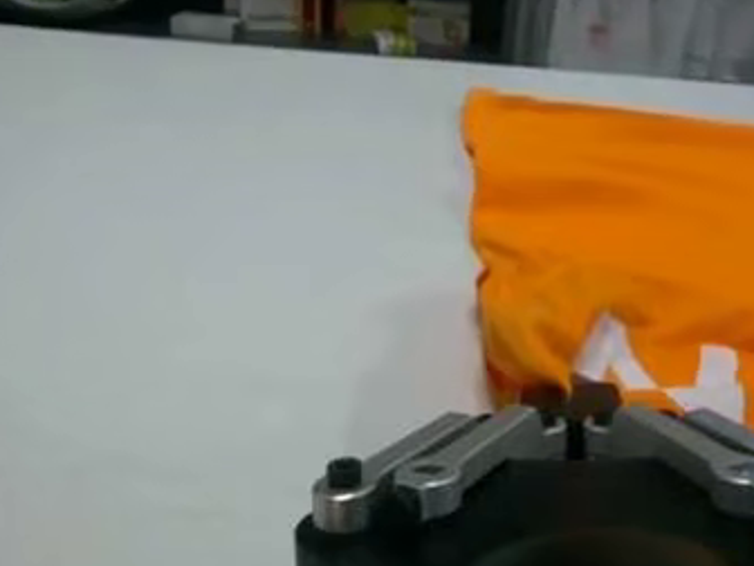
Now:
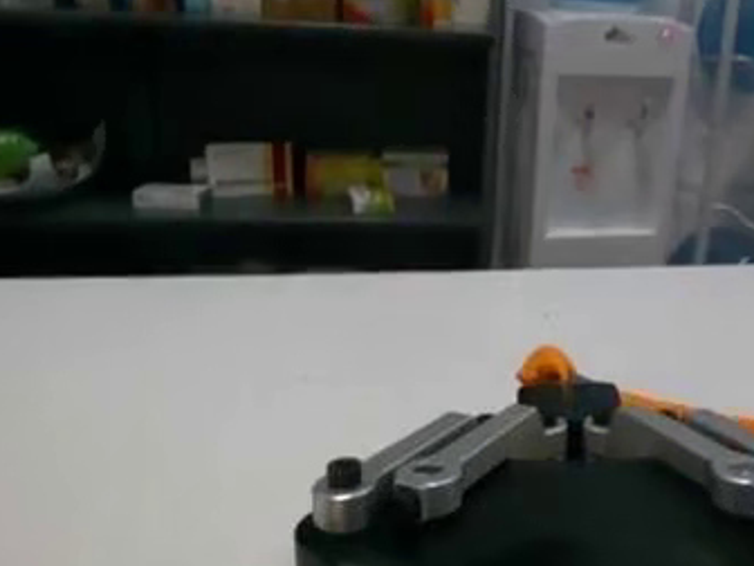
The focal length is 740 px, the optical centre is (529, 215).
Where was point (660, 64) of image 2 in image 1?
out of view
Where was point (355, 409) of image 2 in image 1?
[392, 135]
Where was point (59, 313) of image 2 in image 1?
[160, 60]
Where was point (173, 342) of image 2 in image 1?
[252, 85]
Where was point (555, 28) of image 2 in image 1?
out of view
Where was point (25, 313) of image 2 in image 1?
[134, 58]
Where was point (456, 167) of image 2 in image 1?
[478, 19]
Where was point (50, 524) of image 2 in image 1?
[184, 171]
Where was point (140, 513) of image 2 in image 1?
[244, 171]
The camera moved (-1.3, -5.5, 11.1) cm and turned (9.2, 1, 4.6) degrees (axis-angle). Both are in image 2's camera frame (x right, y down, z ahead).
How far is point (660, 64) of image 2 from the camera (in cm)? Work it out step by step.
In image 1: out of view, so can't triangulate
Depth ~ 141.1 cm
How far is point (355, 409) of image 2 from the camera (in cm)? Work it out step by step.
In image 1: (392, 135)
Lens distortion: small
Corrected for the turn = (392, 135) rotated by (-9.2, -1, -4.6) degrees = (378, 266)
Shift in y = 266 - 409 = -143 px
Pixels from centre = 266 - 215 = 51 px
Depth = (focal length * move down - pixels from centre * move ahead) / shift = (740 * (-5.5) - 51 * 11.1) / (-143) = (-4070 - 566.1) / (-143) = -4636.1 / (-143) = 32.4 cm
